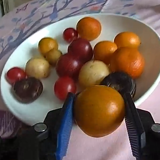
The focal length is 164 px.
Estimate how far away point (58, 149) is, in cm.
6.8
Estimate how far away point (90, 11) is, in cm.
44.7
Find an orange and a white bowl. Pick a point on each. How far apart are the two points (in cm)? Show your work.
Orange: at (99, 110), depth ~ 10.0 cm
White bowl: at (154, 39), depth ~ 24.2 cm
Offset across the image ~ 10.3 cm
Depth offset = 24.2 - 10.0 = 14.2 cm
Total distance = sqrt(offset across the image**2 + depth offset**2) = sqrt(10.3**2 + 14.2**2) = 17.5 cm
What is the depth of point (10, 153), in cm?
6.3
